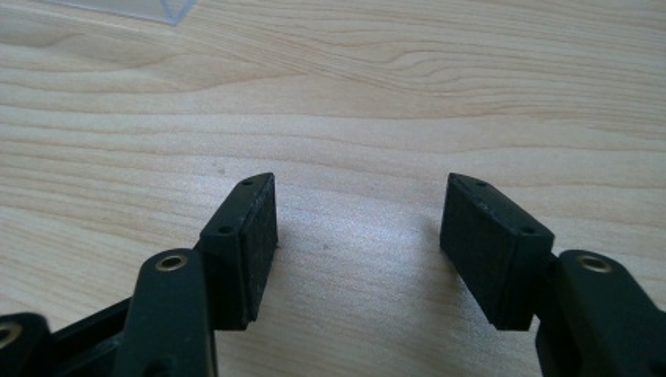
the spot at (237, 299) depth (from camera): 69 millimetres
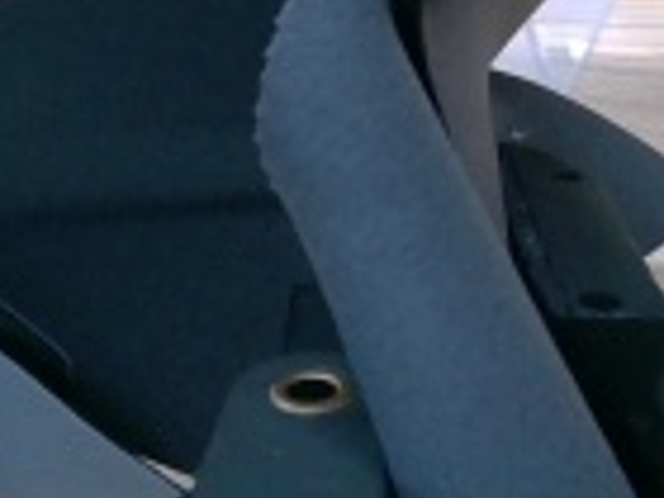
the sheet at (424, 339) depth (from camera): 71 millimetres
